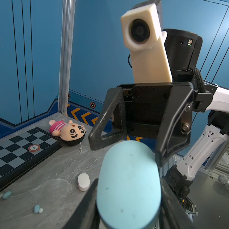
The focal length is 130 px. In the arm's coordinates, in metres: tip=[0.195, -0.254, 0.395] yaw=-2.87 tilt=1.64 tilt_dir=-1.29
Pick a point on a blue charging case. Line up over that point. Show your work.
Blue charging case: pixel (129, 190)
Going straight down, the gripper lands at: (128, 186)
Offset right in the picture ≈ -0.003 m
Offset up in the picture ≈ -0.014 m
Picture right, in the arm's axes = (cos(yaw), sin(yaw)) = (cos(-2.87), sin(-2.87)) = (-0.963, -0.268)
Picture up, in the arm's axes = (-sin(yaw), cos(yaw)) = (0.268, -0.963)
Move = offset right · picture right + offset up · picture up = -0.003 · (-0.963, -0.268) + (-0.014) · (0.268, -0.963) = (-0.001, 0.014) m
Target = tip + move = (0.195, -0.254) + (-0.001, 0.014) = (0.194, -0.240) m
Distance to move = √((-0.001)² + 0.014²) = 0.014 m
Lined up already (within 0.02 m)? 0.014 < 0.02, so yes
